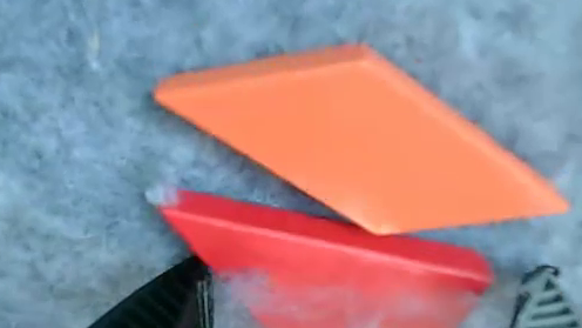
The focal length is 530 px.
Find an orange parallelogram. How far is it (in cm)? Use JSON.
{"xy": [333, 119], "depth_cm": 8.7}
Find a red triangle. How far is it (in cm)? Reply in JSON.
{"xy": [363, 307], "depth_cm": 11.2}
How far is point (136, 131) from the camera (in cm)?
10.0
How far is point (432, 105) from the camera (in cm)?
8.7
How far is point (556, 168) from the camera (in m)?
0.100
